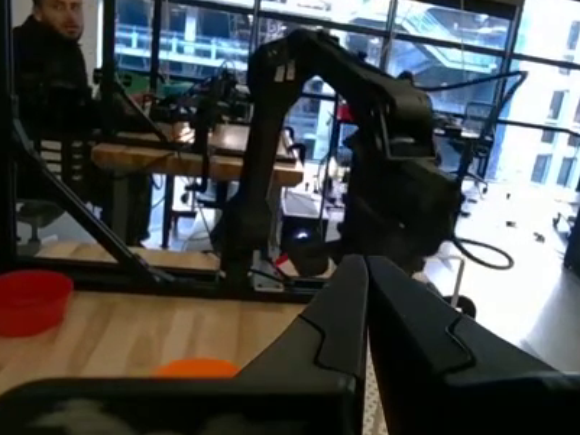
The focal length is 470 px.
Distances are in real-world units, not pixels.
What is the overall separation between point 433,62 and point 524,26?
3.248 ft

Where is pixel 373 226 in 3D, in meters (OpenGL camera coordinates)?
(0.092, -0.009, -0.507)

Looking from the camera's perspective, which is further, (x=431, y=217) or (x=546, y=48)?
(x=546, y=48)

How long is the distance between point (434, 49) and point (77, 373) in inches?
186.80

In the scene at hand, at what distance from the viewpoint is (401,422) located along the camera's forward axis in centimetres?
8.2

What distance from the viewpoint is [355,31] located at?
4.559m

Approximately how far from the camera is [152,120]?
6.188ft

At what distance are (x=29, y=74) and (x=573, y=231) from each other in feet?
11.861

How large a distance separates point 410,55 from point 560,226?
87.18 inches

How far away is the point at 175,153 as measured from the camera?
177.2cm

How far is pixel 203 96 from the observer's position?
77.33 inches

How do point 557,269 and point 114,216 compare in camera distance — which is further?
point 557,269

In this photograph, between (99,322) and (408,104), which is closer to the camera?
(408,104)

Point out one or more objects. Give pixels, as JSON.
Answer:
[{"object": "person", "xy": [54, 51]}]

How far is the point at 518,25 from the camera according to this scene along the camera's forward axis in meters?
4.495

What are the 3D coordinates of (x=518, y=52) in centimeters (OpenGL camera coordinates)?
(234.9, 169.5, -458.3)

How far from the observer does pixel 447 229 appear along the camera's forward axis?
0.484 meters

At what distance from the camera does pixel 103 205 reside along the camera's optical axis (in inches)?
77.02
